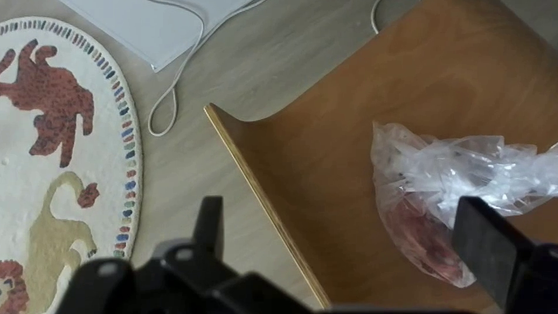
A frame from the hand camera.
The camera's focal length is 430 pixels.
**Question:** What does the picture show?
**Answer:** A black gripper is near a clear plastic bag with reddish contents on a curved brown wooden surface, with a round animal rug on the floor to the left and a white flat item and cord at the top.

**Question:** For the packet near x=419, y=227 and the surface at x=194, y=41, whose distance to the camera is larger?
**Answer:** The surface at x=194, y=41.

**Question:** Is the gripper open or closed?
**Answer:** It's open.

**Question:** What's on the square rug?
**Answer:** The rug is round, with animals on it.

